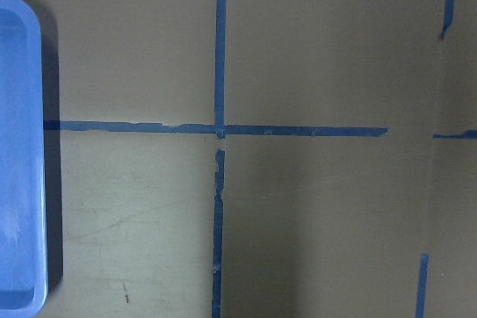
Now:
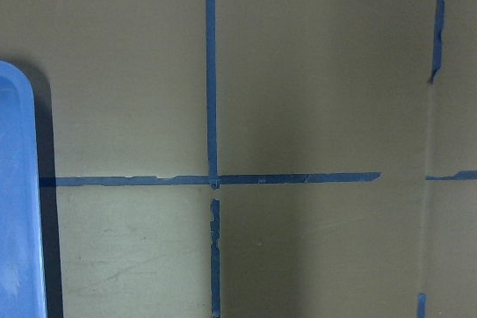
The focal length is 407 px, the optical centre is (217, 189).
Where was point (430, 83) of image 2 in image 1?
[440, 38]
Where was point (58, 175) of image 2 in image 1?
[62, 118]
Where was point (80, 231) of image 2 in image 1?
[83, 177]
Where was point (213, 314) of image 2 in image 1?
[215, 266]
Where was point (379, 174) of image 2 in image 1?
[385, 130]
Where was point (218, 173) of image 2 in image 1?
[224, 123]
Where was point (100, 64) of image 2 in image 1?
[109, 6]
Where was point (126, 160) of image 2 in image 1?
[131, 105]
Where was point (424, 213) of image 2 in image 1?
[430, 172]
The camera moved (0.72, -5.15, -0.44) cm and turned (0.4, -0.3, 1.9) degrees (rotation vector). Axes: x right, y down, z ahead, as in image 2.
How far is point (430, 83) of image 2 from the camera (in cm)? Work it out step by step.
Same point in image 1: (440, 38)
Lens distortion: small
With the camera's turn undone = (440, 38) rotated by (-0.4, 0.3, -1.9) degrees = (437, 33)
Shift in y = 33 - 83 = -50 px
Pixels from centre = 33 - 189 = -156 px
Depth = (focal length · move down - pixels from centre · move ahead) / shift = (407 · (-5.15) - (-156) · (-0.44)) / (-50) = (-2096.05 - 68.64) / (-50) = -2164.69 / (-50) = 43.3 cm
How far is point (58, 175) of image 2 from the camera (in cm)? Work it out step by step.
Same point in image 1: (62, 118)
Lens distortion: small
With the camera's turn undone = (62, 118) rotated by (-0.4, 0.3, -1.9) degrees = (62, 126)
Shift in y = 126 - 175 = -49 px
Pixels from centre = 126 - 189 = -63 px
Depth = (focal length · move down - pixels from centre · move ahead) / shift = (407 · (-5.15) - (-63) · (-0.44)) / (-49) = (-2096.05 - 27.72) / (-49) = -2123.77 / (-49) = 43.3 cm
